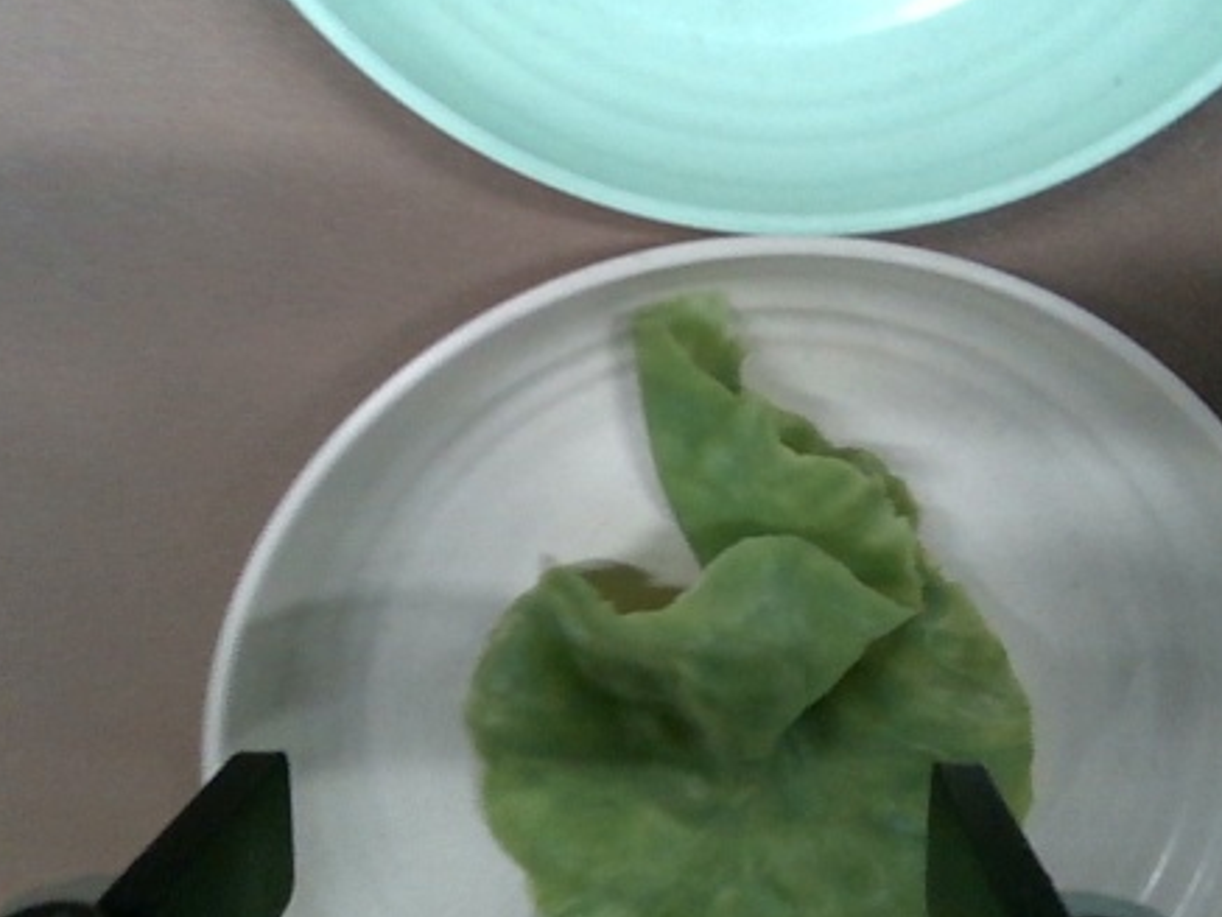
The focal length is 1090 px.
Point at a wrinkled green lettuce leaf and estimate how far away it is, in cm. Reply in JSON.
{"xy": [711, 753], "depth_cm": 19.7}
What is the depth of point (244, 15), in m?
0.182
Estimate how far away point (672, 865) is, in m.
0.210
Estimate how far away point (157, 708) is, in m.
0.212
